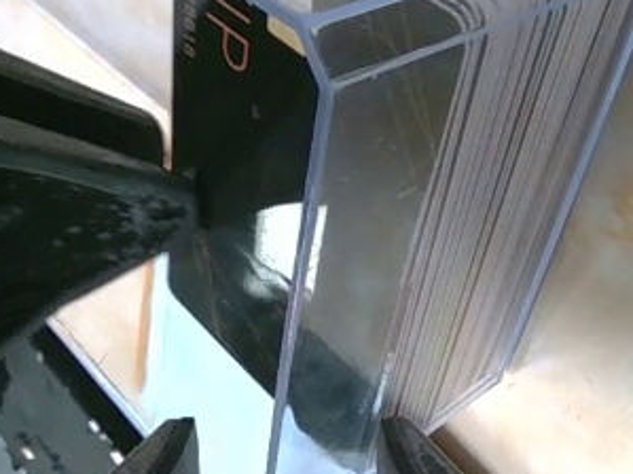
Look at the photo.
Tell me how far into the scene the point at (460, 159) sits, measured from the camera.
A: 41.2 centimetres B: 22.3 centimetres C: 12.0 centimetres
Answer:
C: 12.0 centimetres
For this image, determine the depth of the point at (623, 123).
A: 52.7 centimetres B: 13.8 centimetres C: 33.7 centimetres D: 21.6 centimetres
Answer:
B: 13.8 centimetres
When you look at this photo, can you tell me which of the two, the point at (443, 166) or the point at (492, 246), is positioned farther away from the camera that took it?
A: the point at (492, 246) B: the point at (443, 166)
Answer:
A: the point at (492, 246)
